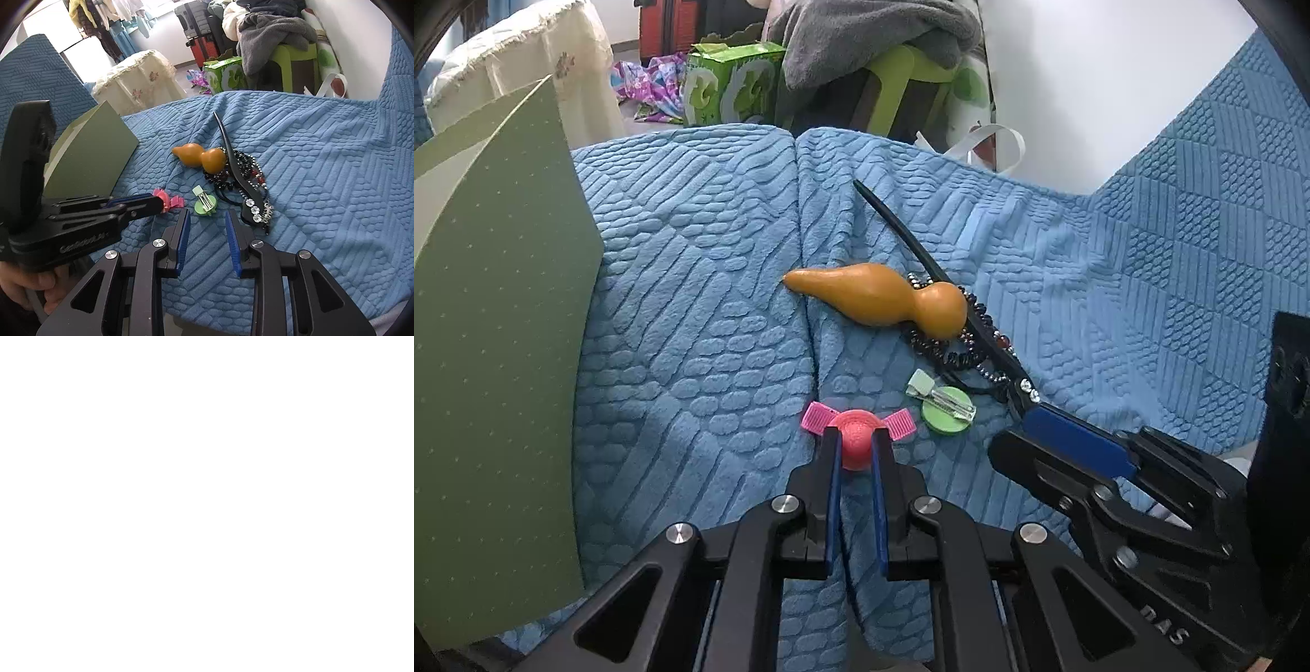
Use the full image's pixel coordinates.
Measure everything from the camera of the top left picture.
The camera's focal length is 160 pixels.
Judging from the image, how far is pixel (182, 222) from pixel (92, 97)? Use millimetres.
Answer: 514 millimetres
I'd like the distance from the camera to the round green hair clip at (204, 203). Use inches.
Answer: 6.2 inches
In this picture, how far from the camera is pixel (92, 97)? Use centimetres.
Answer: 36.8 centimetres
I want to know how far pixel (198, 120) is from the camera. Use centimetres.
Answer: 25.2 centimetres
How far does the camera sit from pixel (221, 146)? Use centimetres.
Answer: 19.9 centimetres
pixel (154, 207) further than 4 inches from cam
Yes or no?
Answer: Yes
